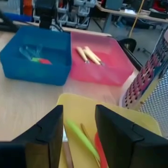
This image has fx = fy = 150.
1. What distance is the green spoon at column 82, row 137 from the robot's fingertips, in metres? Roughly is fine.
0.19 m.
